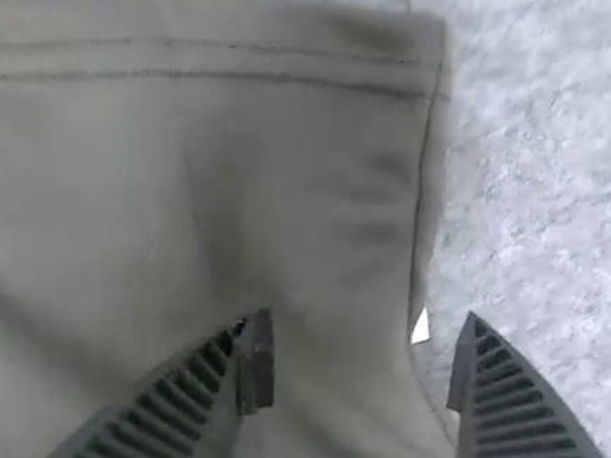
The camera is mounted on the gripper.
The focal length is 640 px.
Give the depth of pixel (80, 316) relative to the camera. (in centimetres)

16.3 cm from the camera.

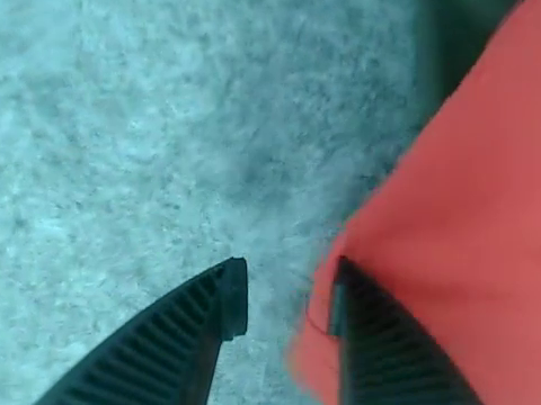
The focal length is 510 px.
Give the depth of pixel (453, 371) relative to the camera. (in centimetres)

9.2 cm from the camera.

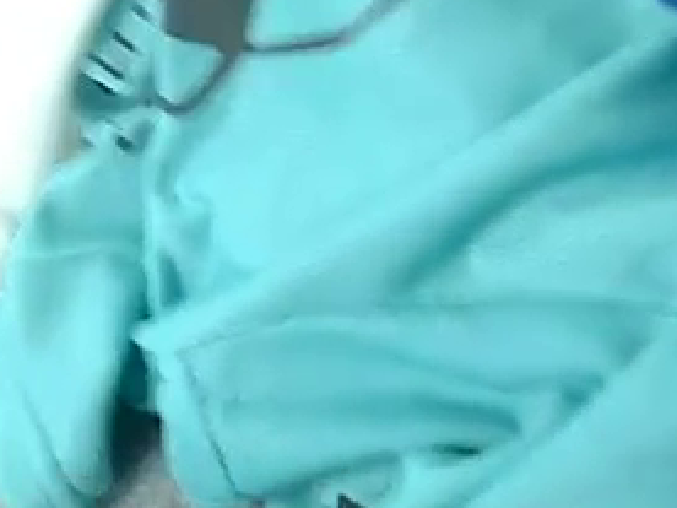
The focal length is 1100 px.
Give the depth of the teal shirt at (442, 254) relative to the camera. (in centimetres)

20.7 cm from the camera.

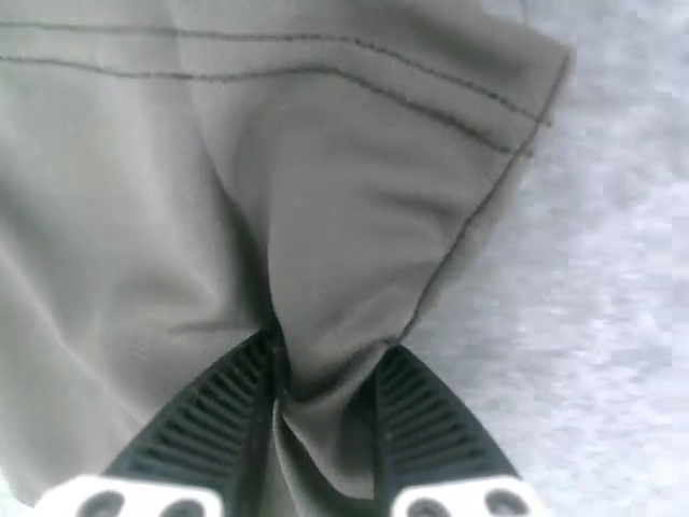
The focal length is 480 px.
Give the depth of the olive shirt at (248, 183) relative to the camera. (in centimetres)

12.8 cm from the camera.

